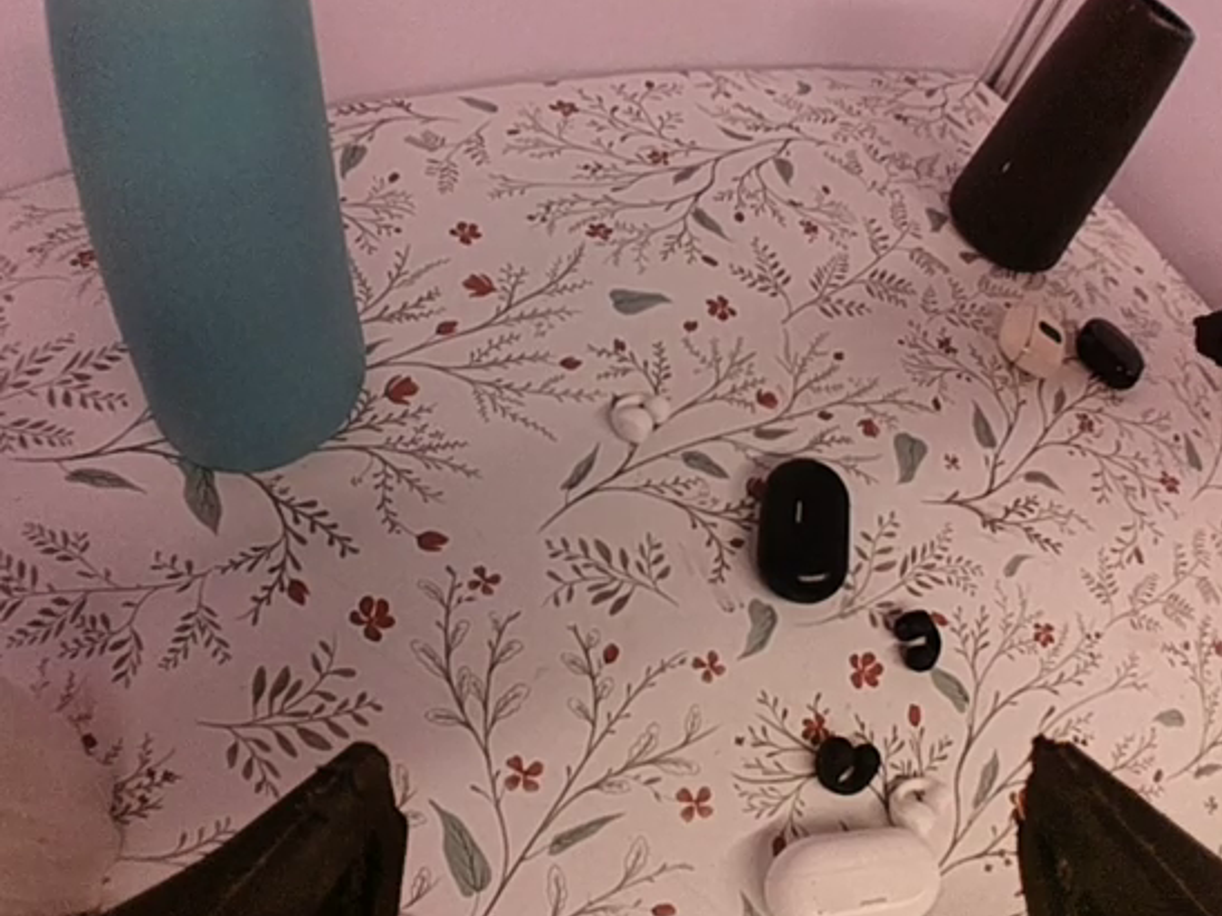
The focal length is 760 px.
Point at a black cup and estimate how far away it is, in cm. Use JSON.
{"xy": [1068, 123], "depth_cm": 42.9}
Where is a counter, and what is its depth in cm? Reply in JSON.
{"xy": [559, 642], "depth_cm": 27.4}
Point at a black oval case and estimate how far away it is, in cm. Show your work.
Pixel: (803, 528)
Opposite edges: (758, 531), (850, 531)
Size in the image = 850 - 758 = 92 px
Real size ≈ 3.9 cm
Distance = focal length × real size / size in the image = 760 × 3.9 / 92 = 32.2 cm
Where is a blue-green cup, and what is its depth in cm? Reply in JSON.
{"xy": [202, 173], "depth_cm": 16.9}
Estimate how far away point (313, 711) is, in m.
0.229
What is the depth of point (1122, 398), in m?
0.470
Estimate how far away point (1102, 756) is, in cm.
30.4
